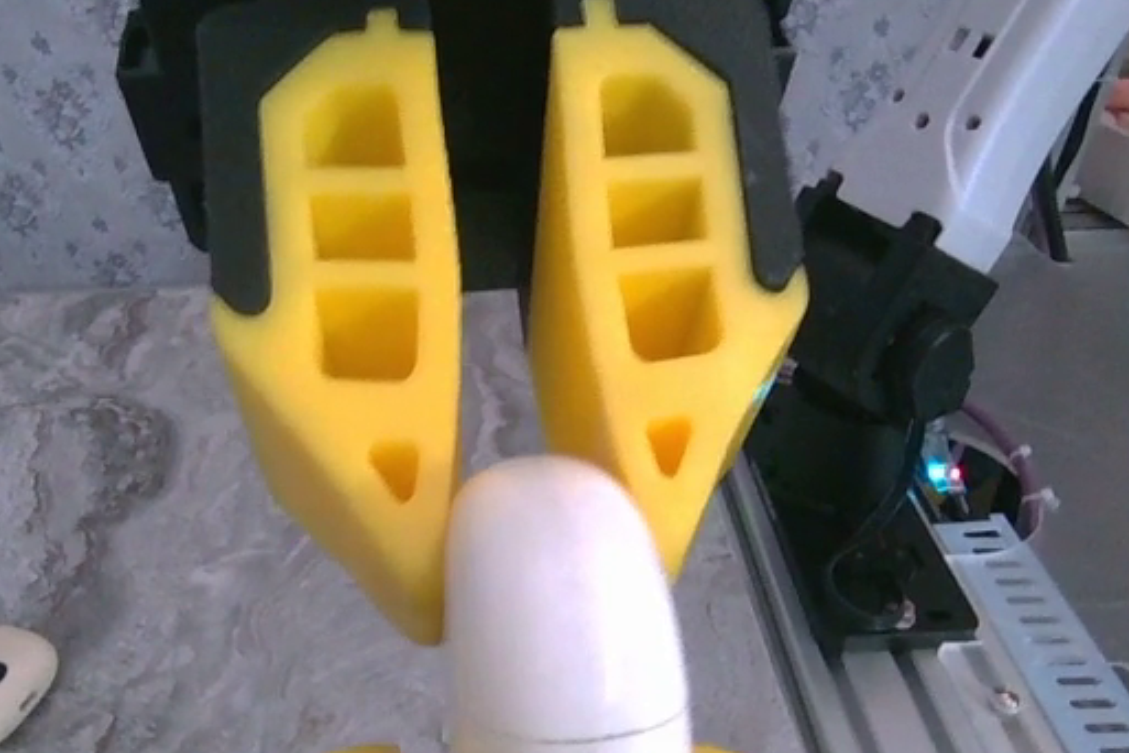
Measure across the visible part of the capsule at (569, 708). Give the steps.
Physical size ≈ 1.8 cm
Opposite edges: (451, 715), (686, 702)
Size in pixels = √((686 − 451)² + (715 − 702)²) = 235 px
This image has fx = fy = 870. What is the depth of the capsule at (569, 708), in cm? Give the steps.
Distance = focal length × physical size / size in pixels = 870 × 1.8 / 235 = 6.7 cm
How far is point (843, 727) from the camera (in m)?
0.34
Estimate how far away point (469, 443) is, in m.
0.47
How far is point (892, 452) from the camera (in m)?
0.37
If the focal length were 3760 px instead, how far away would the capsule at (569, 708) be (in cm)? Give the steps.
Distance = focal length × physical size / size in pixels = 3760 × 1.8 / 235 = 28.8 cm
